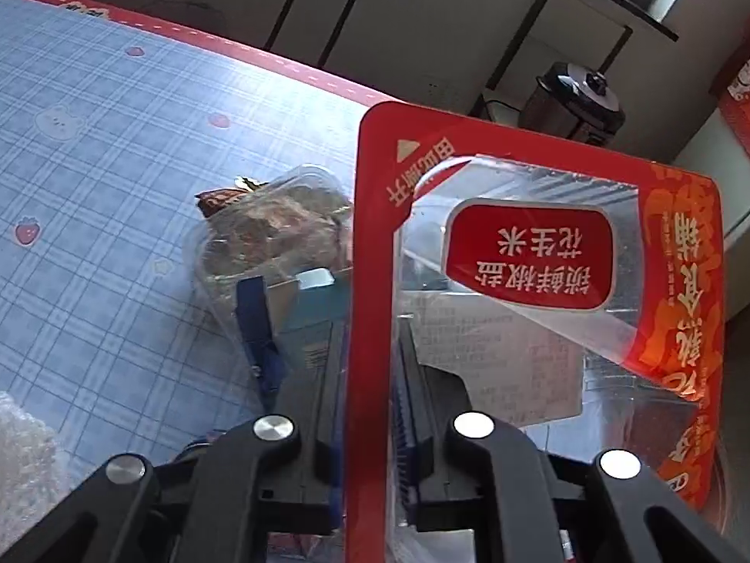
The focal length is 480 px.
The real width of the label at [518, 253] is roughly 2.5 cm.
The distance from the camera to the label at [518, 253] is 11.3 cm.
